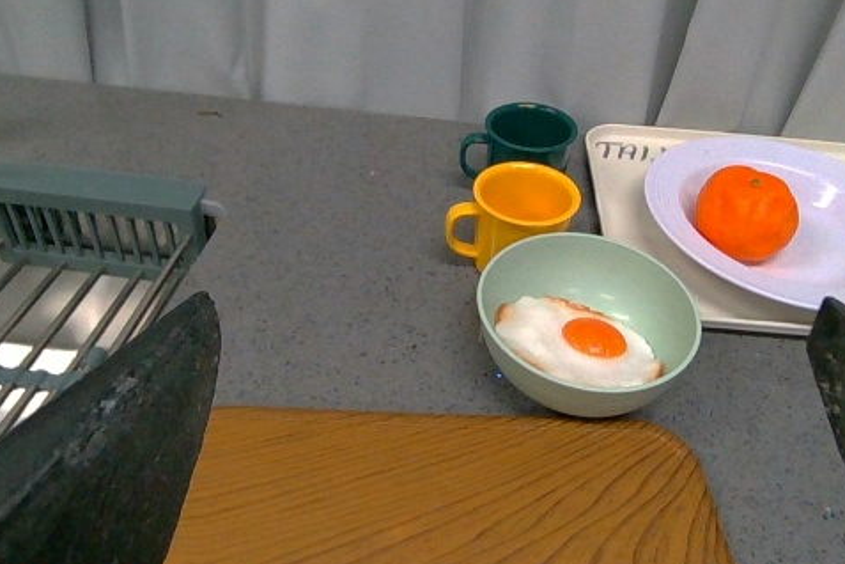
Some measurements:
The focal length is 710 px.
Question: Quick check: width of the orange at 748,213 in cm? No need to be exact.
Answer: roughly 7 centimetres

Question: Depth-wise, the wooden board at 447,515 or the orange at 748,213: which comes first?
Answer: the wooden board

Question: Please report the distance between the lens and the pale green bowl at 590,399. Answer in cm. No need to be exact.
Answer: roughly 39 centimetres

